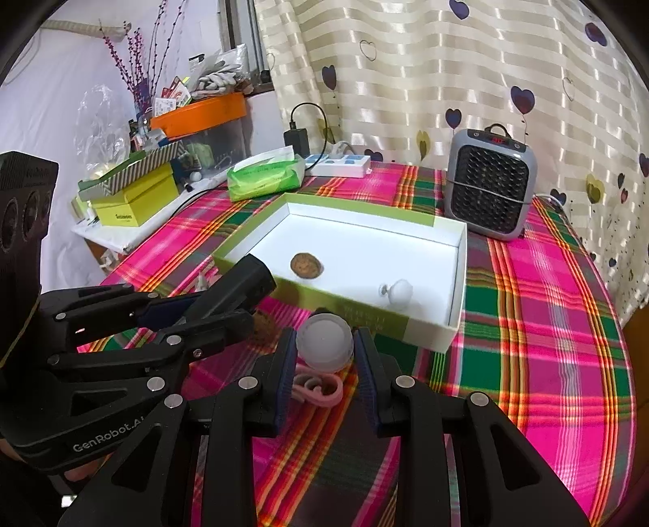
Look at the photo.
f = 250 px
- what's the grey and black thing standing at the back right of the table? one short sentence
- It looks like a small portable heater with a handle on top.
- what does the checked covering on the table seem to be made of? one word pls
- fabric
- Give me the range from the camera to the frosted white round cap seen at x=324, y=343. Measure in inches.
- Approximately 4.5 inches
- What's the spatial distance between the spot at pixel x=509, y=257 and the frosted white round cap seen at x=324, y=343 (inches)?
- Approximately 10.7 inches
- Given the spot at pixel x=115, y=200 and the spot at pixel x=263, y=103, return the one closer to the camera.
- The spot at pixel x=115, y=200
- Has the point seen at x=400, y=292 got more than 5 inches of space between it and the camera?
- Yes
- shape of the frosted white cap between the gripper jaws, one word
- round
